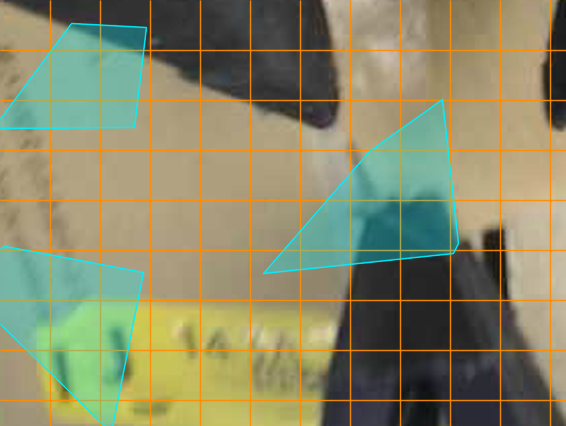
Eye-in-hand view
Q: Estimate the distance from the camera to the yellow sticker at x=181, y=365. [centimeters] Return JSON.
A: {"value_cm": 24.4}
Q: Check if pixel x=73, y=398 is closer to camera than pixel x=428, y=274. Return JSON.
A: {"value": false}
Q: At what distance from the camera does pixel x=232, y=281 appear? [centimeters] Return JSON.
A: {"value_cm": 22.8}
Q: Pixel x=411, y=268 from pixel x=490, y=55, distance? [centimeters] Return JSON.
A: {"value_cm": 3.3}
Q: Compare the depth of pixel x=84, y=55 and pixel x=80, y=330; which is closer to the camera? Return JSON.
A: {"value": "pixel x=84, y=55"}
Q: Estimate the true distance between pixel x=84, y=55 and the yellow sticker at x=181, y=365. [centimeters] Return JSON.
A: {"value_cm": 6.7}
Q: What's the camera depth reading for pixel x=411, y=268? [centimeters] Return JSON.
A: {"value_cm": 18.7}
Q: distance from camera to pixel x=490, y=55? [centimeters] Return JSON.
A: {"value_cm": 18.7}
